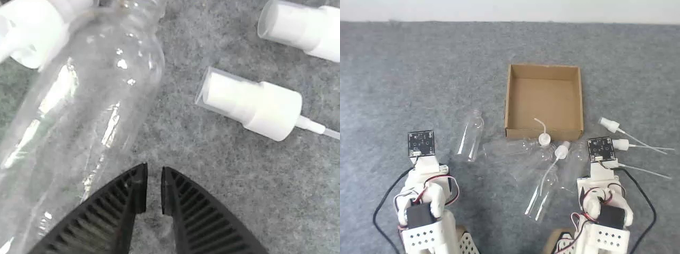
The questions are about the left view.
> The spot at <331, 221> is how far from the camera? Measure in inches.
Somewhere near 5.8in.
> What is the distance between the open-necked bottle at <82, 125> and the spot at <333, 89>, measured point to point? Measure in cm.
Somewhere around 12.4cm.
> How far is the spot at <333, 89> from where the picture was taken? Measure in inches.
The depth is 6.0in.
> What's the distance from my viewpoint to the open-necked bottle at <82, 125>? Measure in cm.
It's about 13.7cm away.
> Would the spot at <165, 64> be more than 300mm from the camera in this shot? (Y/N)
N
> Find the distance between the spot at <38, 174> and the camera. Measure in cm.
The spot at <38, 174> sits about 13.4cm away.
